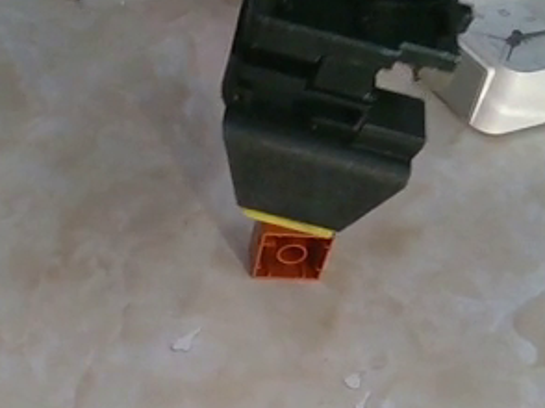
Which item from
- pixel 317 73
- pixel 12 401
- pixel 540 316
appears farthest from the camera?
pixel 540 316

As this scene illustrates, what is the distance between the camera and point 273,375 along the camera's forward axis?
30.1 centimetres

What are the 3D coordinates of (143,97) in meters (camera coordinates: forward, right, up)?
(0.408, -0.072, 0.059)

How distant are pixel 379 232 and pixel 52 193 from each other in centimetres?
16.1

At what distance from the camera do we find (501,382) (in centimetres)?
31.9

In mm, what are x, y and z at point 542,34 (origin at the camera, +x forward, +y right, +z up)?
(447, 151, 95)

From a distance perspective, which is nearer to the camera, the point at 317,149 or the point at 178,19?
the point at 317,149

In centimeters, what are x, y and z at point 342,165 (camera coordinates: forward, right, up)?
(23.2, 2.1, 1.1)

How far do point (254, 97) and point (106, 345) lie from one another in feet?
0.427

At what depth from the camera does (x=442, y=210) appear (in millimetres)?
386

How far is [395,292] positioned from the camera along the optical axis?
0.344 meters

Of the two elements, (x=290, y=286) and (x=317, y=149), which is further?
(x=290, y=286)

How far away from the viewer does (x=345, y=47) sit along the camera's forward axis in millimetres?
208

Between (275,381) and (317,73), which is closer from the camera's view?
(317,73)

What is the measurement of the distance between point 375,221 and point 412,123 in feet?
0.470

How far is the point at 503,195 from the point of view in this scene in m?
0.401

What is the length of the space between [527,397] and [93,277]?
193mm

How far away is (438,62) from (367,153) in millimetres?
34

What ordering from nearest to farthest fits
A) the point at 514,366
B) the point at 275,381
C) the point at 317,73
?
the point at 317,73, the point at 275,381, the point at 514,366

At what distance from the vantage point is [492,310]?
13.61 inches

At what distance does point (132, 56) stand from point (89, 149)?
82 millimetres

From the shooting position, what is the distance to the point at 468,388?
0.314 m

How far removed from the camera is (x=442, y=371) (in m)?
0.317
